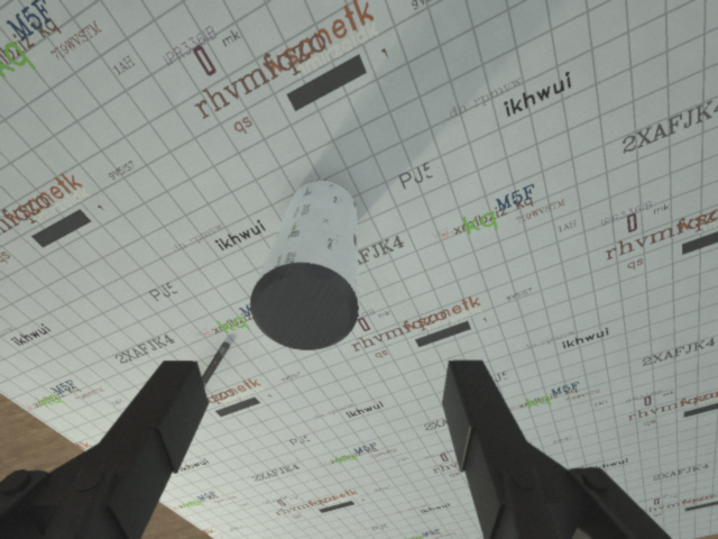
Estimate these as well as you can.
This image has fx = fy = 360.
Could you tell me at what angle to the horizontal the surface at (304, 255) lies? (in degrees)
~90 deg.
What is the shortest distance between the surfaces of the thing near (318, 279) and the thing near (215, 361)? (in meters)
~0.14 m.
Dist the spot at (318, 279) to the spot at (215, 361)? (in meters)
~0.25 m.
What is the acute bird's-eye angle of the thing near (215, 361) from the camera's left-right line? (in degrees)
~57 deg.
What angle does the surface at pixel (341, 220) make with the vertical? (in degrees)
~0 deg.
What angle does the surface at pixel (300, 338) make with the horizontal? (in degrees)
~0 deg.
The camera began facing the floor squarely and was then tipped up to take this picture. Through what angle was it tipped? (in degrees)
~31 deg.
